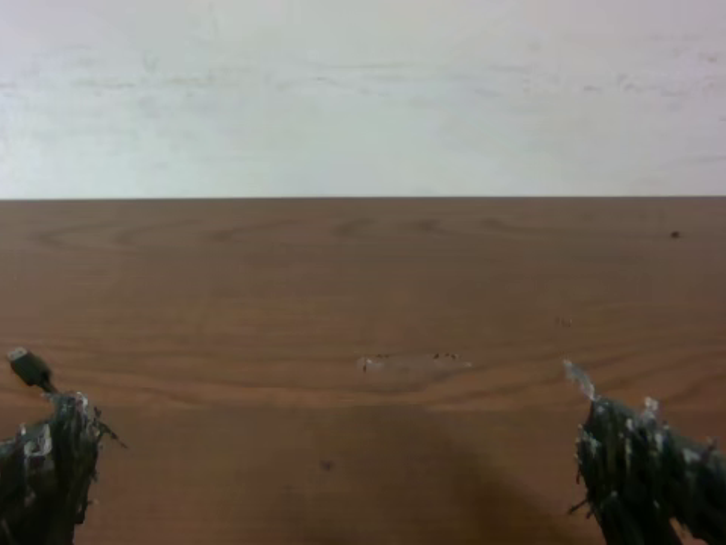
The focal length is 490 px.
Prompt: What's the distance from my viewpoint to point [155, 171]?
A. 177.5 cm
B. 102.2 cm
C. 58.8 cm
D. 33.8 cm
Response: C

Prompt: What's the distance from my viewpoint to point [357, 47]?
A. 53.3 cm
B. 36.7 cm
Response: A

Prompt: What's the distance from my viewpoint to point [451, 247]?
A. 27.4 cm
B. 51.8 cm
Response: B

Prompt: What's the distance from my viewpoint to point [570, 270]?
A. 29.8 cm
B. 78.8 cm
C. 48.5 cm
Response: C

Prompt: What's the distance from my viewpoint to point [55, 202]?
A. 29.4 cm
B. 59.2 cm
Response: B

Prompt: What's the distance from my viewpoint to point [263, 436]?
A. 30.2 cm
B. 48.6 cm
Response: A

